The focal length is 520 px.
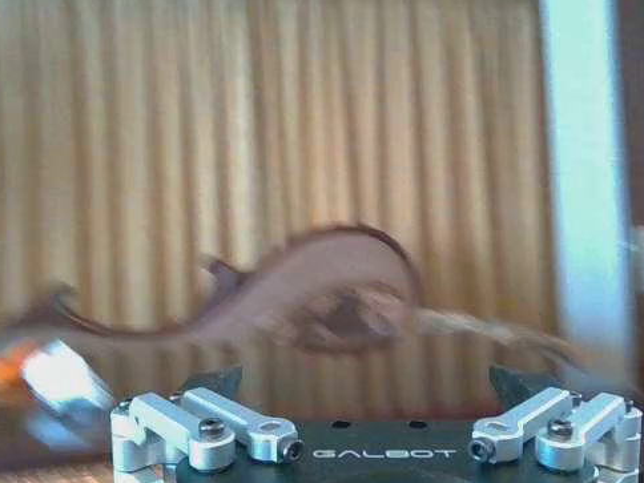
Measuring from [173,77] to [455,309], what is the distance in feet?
5.938

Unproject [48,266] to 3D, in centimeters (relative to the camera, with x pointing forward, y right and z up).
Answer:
(245.8, -126.8, -11.8)

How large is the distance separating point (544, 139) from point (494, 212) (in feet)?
1.594

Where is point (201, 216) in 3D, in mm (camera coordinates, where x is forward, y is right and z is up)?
(2520, -572, 121)

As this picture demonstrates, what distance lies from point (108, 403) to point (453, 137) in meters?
2.500

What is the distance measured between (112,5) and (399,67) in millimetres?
1435

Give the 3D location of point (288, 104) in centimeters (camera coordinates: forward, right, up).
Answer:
(264.2, -16.7, 68.8)

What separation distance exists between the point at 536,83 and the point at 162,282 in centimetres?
221.0

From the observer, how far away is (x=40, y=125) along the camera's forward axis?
2.478 m

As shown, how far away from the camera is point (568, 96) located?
2.221m

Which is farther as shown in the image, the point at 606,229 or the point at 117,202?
the point at 117,202

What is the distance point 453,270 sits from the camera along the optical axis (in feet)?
8.857

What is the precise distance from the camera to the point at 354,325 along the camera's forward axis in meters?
1.763

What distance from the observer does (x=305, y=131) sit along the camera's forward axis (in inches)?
104.53

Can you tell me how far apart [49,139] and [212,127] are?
2.451 ft

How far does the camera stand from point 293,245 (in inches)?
81.16

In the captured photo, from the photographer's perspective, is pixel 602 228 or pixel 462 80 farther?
pixel 462 80

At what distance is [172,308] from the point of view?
2508 millimetres

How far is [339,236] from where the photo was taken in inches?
81.81

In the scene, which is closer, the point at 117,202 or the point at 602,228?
the point at 602,228

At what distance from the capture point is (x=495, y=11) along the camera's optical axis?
280.7 centimetres
